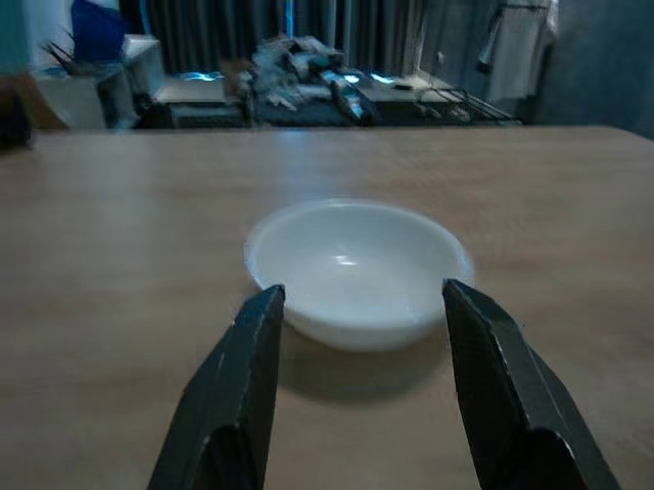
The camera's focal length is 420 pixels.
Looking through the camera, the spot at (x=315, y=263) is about 12.3 inches away.
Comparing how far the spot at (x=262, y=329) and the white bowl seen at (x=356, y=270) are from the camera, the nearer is the spot at (x=262, y=329).
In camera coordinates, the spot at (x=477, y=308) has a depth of 3.5 inches.
